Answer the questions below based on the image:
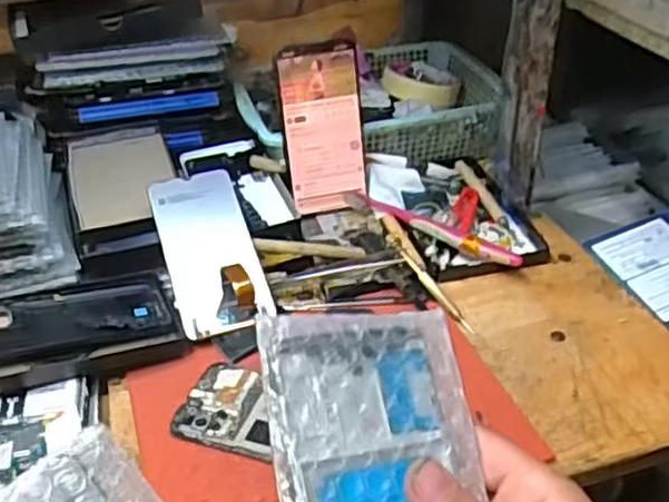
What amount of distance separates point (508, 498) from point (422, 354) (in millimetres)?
66

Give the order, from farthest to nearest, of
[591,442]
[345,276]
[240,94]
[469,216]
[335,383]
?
[240,94], [469,216], [345,276], [591,442], [335,383]

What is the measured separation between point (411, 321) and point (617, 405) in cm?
27.4

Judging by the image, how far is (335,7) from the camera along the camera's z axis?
2.721ft

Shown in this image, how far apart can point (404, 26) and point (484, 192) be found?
0.249m

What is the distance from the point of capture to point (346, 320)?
1.011ft

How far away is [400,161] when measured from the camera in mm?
755

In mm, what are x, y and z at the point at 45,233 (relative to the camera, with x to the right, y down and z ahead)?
(-226, -14, 591)

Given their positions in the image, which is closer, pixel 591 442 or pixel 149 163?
pixel 591 442

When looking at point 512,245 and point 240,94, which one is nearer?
point 512,245

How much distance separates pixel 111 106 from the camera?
28.90 inches

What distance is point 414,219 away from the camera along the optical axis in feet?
2.241

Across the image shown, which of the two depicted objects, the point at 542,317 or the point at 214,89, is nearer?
the point at 542,317

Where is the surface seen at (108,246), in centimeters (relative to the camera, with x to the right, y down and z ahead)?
(-18.6, -0.4, 62.5)

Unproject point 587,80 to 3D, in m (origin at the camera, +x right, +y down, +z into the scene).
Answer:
(0.330, -0.223, 1.020)

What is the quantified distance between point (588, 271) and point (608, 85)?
441 mm

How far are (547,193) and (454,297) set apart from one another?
0.322 meters

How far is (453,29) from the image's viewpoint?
1075 millimetres

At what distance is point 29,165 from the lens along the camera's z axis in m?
0.634

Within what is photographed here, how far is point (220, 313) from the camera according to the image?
1.935 ft

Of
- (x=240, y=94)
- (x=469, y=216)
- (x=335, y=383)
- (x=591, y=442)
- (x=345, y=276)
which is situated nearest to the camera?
(x=335, y=383)

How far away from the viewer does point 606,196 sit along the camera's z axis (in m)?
0.900

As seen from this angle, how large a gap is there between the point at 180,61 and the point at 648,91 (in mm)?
572
